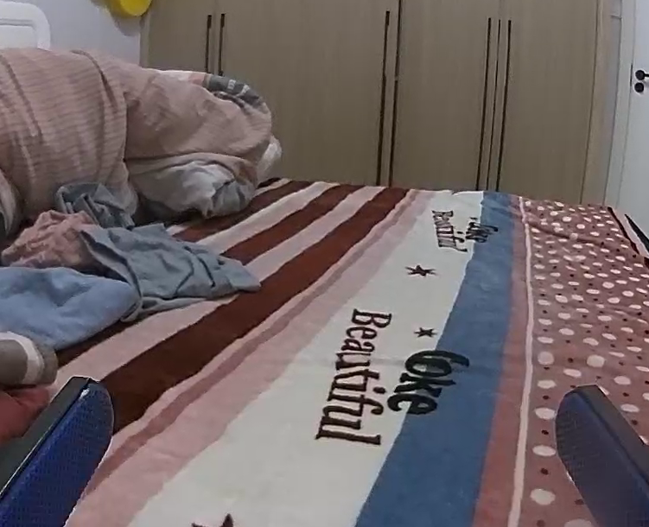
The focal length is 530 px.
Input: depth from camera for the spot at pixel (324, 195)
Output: 1369 millimeters
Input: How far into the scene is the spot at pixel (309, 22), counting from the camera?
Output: 2111 millimeters
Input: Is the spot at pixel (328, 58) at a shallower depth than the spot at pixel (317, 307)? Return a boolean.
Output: false
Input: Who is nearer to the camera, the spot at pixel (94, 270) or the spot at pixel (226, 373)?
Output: the spot at pixel (226, 373)
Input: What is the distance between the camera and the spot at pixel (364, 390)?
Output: 514 millimeters
